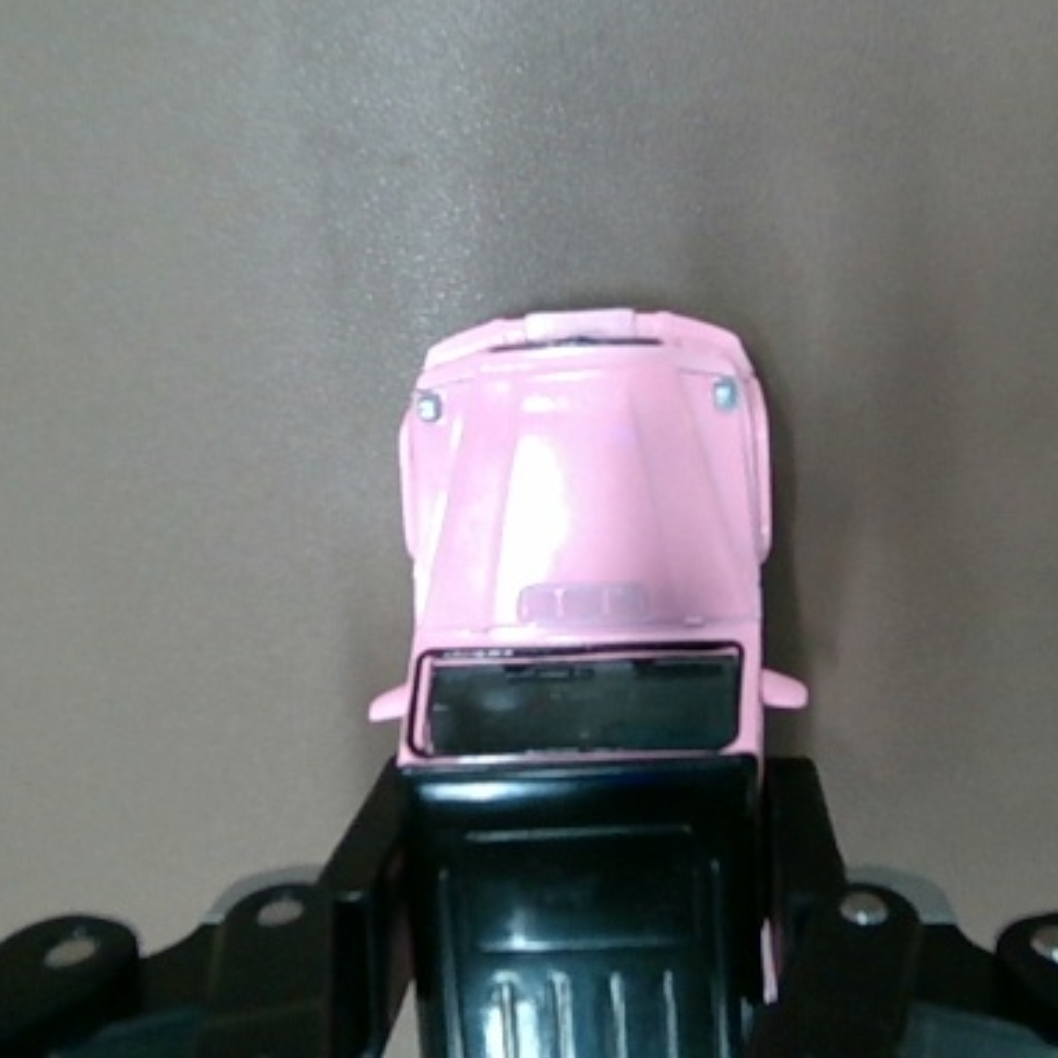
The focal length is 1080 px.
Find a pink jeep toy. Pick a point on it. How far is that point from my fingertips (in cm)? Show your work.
Where the fingertips would meet: pixel (599, 810), depth ≈ 16.4 cm
Pink jeep toy: pixel (581, 448), depth ≈ 14.3 cm
Forward = object depth - fingertip depth = 14.3 - 16.4 = -2.1 cm
Right of the fingertips ≈ -0.1 cm
Down from the fingertips ≈ -5.6 cm
Total distance = sqrt(forward^2 + right^2 + down^2) = sqrt((-2.1)^2 + (-0.1)^2 + (-5.6)^2) = 6.0 cm
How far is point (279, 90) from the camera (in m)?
0.157
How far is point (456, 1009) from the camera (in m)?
0.129
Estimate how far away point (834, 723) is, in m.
0.169
